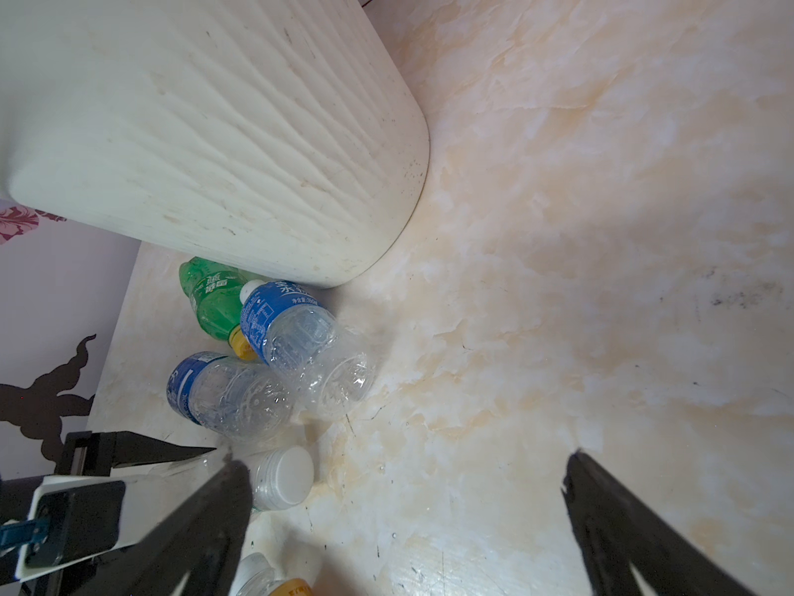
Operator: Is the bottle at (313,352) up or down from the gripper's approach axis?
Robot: down
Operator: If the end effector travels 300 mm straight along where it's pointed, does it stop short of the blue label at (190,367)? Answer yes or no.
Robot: no
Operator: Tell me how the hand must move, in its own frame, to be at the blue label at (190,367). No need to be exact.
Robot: 201 mm left, then 121 mm down, then 189 mm forward
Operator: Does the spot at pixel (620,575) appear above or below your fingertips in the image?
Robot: below
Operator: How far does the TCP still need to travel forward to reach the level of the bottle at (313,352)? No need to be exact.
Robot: 125 mm
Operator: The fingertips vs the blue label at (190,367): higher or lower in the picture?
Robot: lower
